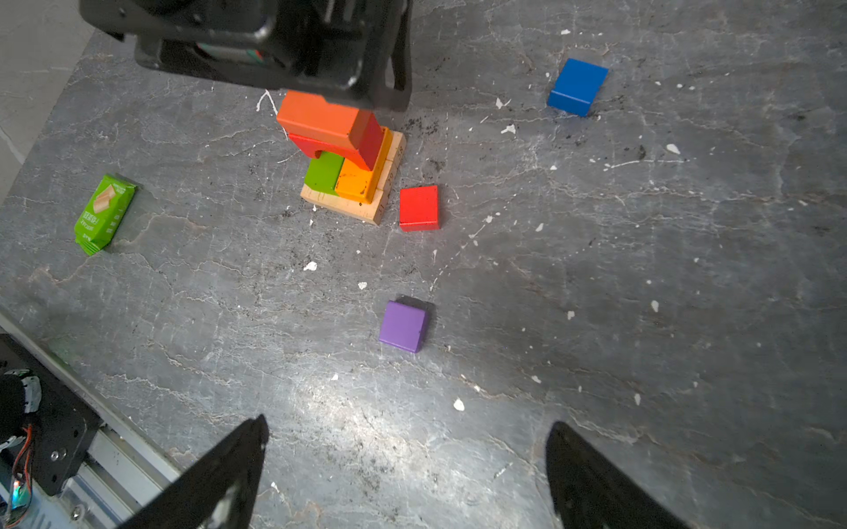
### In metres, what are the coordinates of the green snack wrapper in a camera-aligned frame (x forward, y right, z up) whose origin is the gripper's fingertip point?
(0.229, -0.323, 0.112)

